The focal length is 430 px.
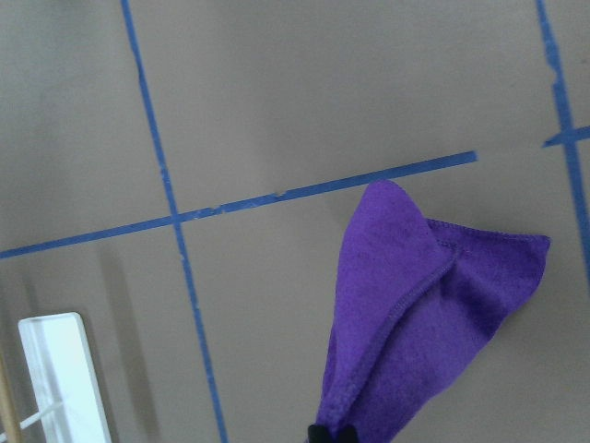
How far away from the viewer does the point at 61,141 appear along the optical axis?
1.756 ft

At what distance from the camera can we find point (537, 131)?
14.19 inches

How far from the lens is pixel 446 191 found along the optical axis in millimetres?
390

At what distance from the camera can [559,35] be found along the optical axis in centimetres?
34.8

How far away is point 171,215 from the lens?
492 millimetres

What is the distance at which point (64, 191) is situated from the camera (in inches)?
21.38

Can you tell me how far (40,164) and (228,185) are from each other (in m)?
0.275

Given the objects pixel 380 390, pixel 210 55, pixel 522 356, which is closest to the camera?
pixel 380 390

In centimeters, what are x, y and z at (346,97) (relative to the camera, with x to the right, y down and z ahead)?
(4.8, -11.8, 41.1)

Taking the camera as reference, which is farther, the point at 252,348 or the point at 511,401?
the point at 252,348

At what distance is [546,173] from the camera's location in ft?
1.187

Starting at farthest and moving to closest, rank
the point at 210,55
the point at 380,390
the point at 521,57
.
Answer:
1. the point at 210,55
2. the point at 521,57
3. the point at 380,390

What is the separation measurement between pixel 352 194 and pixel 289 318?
15.0 centimetres

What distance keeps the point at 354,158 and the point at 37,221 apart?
1.413ft

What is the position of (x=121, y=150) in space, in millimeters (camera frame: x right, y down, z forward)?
(-208, -82, 507)

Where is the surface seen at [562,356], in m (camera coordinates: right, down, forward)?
(0.234, 0.120, 0.372)

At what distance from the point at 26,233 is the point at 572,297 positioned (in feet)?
2.092

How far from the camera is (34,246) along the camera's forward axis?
1.872 feet

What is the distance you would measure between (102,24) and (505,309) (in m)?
0.523

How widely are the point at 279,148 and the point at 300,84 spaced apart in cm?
6.6

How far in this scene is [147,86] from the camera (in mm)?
485

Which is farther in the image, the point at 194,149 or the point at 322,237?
the point at 194,149

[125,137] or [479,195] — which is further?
[125,137]
